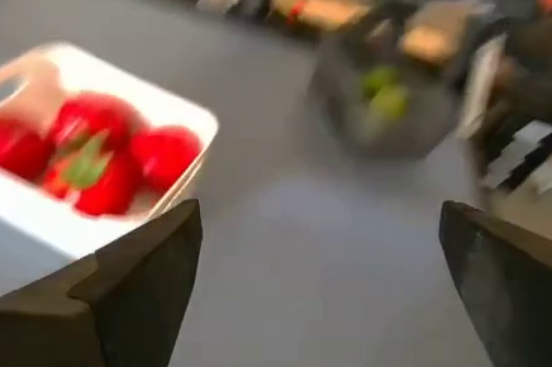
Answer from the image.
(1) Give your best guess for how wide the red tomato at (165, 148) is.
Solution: 56mm
